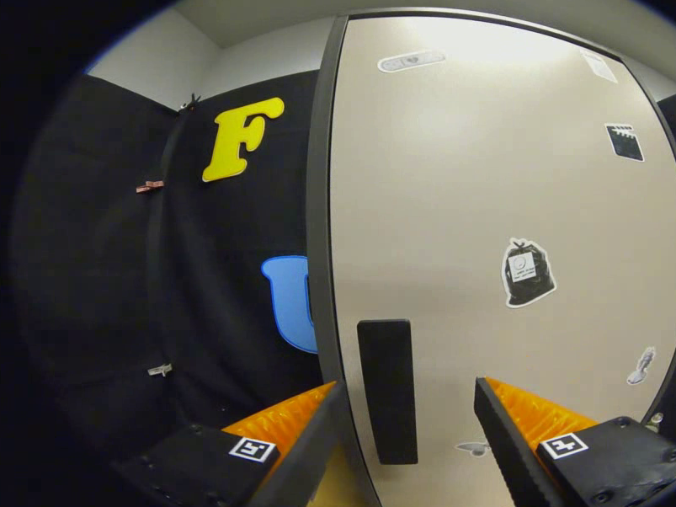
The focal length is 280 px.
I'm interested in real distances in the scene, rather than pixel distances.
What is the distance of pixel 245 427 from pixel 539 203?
0.675 ft

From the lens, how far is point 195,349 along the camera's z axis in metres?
0.701

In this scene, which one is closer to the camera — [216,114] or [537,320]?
[537,320]

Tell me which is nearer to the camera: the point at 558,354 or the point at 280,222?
the point at 558,354

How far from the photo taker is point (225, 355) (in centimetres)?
68.4

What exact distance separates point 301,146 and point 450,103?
21.71 inches

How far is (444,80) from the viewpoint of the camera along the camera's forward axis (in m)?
0.148

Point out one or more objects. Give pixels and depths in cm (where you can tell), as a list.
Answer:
- black bag sticker (526,273): 13.4 cm
- black upright handle (387,391)
- shoe cabinet door (490,205): 14.1 cm

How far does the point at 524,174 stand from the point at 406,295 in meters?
0.114

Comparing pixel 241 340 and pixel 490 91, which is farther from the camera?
pixel 241 340

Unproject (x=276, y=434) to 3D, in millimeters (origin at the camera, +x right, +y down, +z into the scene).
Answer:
(-31, 80, 86)

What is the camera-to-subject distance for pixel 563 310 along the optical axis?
0.126 metres

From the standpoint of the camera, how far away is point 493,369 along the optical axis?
13.8 centimetres

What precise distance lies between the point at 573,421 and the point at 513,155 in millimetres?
170

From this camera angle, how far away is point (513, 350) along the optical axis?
135 mm

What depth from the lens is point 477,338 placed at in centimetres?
14.2

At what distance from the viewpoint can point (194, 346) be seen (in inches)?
27.62

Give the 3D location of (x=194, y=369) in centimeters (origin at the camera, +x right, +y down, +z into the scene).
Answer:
(-47.7, 38.4, 70.2)
